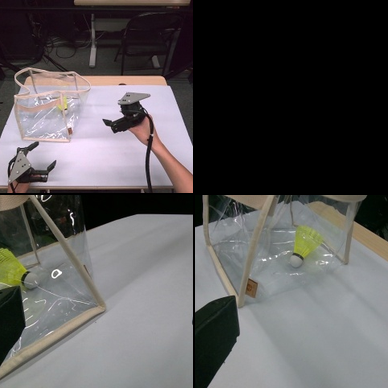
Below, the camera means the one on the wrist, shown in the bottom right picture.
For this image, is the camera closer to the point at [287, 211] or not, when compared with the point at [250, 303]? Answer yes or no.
no
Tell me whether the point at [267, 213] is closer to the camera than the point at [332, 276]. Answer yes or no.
yes
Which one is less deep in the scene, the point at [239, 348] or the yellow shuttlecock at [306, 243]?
point at [239, 348]
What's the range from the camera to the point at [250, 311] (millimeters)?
309
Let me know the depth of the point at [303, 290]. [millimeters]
335
